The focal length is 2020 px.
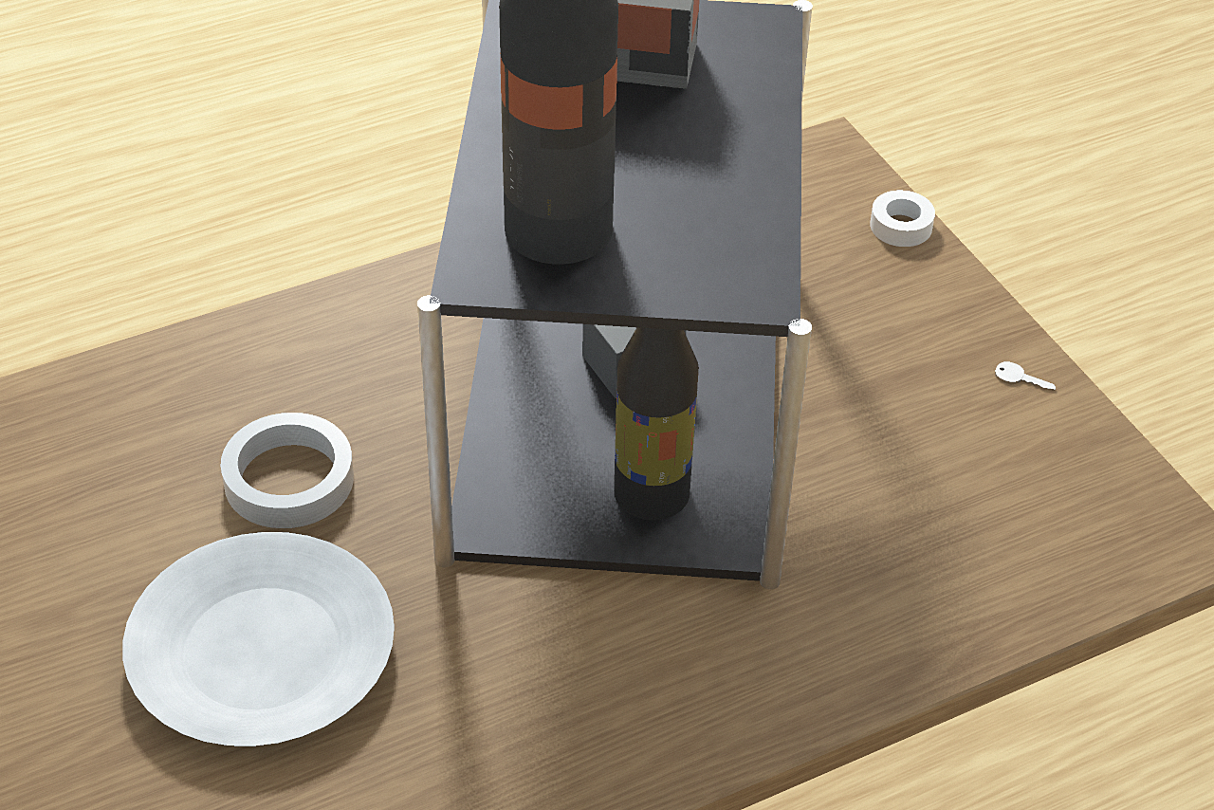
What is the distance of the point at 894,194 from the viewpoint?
183.7 cm

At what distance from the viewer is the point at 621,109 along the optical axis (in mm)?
1512

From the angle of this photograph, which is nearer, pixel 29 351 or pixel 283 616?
pixel 283 616

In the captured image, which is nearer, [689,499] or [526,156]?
[526,156]

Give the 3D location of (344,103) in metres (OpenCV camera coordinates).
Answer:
(-0.400, -0.459, 3.075)

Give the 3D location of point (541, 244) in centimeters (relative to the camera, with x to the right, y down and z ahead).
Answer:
(-4.5, -11.0, 137.8)

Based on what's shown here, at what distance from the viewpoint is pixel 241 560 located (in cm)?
153.0

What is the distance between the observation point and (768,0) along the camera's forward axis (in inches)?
129.39

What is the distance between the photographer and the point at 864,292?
177.3cm

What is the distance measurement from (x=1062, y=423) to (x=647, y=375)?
40.2cm

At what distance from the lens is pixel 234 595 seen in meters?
1.518

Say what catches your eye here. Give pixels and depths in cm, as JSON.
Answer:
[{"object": "plate", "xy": [258, 638], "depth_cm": 149.0}, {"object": "key", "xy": [1019, 376], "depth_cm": 169.9}]

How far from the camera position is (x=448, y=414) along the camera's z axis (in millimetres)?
1659

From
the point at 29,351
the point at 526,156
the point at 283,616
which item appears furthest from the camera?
the point at 29,351

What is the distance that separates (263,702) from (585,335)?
0.419 meters

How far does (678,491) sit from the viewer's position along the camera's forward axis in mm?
1556

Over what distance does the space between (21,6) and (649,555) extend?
2093 mm

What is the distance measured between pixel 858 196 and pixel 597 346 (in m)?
0.349
